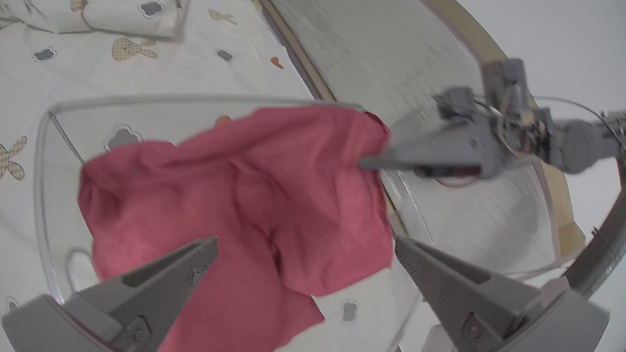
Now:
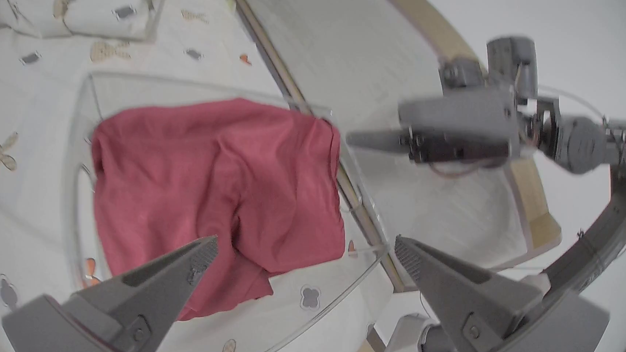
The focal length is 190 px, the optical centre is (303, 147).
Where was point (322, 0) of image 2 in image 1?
[356, 3]
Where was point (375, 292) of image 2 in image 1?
[407, 303]
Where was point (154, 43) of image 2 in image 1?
[183, 42]
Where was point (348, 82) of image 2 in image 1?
[386, 88]
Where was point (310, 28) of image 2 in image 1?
[344, 31]
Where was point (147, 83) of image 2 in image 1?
[178, 83]
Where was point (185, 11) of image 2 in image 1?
[213, 11]
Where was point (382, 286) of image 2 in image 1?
[413, 297]
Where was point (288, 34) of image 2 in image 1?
[319, 38]
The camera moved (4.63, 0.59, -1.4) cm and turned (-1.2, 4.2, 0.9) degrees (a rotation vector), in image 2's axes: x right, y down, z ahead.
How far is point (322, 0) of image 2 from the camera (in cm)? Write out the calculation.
In image 1: (356, 3)
Lens distortion: too large to triangulate
Depth by eye ~ 39.3 cm
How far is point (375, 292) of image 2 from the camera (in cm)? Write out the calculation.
In image 1: (407, 303)
Lens distortion: too large to triangulate
Depth by eye ~ 35.1 cm
